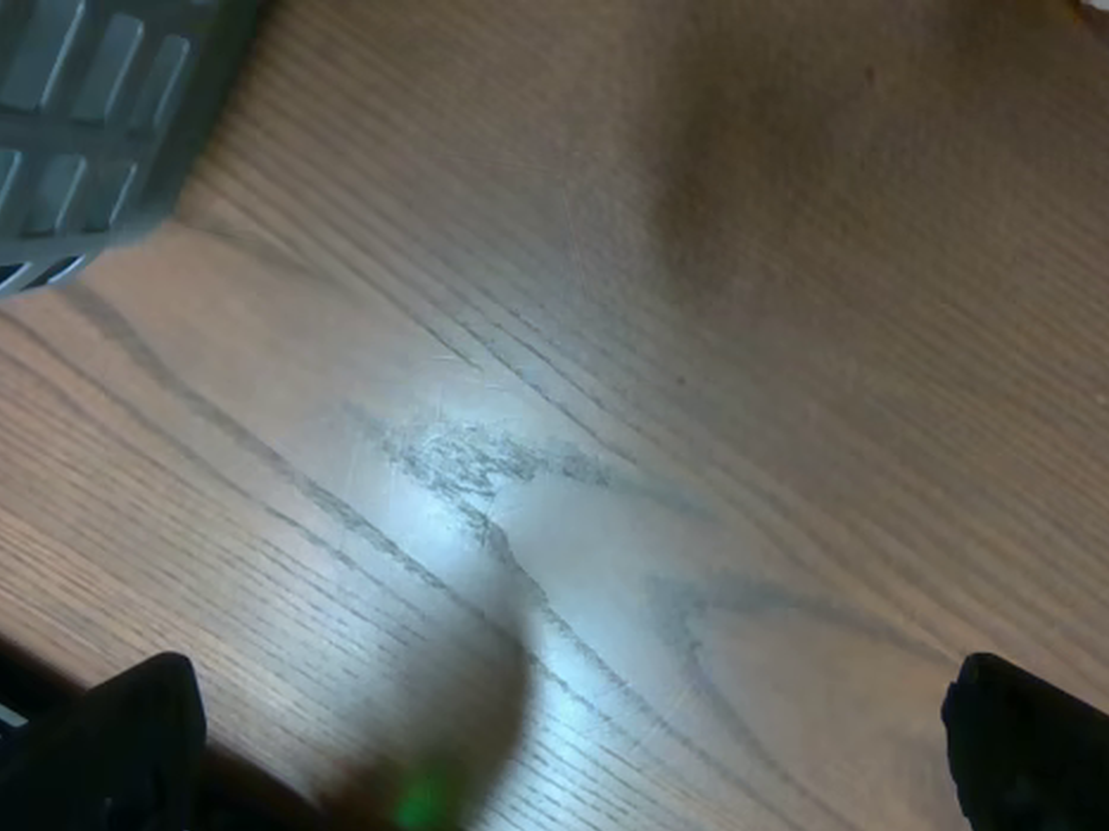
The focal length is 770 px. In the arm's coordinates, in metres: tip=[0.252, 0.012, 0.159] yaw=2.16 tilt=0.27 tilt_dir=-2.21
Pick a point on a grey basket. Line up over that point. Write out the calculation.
Grey basket: at (8, 115)
Where the gripper would land: (609, 431)
Offset right in the image: about -0.122 m
Offset up in the image: about 0.083 m
Image right, in the arm's axes = (cos(yaw), sin(yaw)) = (cos(2.16), sin(2.16)) = (-0.556, 0.831)
Image up, in the arm's axes = (-sin(yaw), cos(yaw)) = (-0.831, -0.556)
Move = offset right * image right + offset up * image up = -0.122 * (-0.556, 0.831) + 0.083 * (-0.831, -0.556) = (-0.001, -0.148) m
New position = tip + move = (0.252, 0.012) + (-0.001, -0.148) = (0.251, -0.136) m
Distance to move = sqrt((-0.001)^2 + (-0.148)^2) = 0.148 m
Already lined up (within 0.02 m)? 0.148 >= 0.02, so no
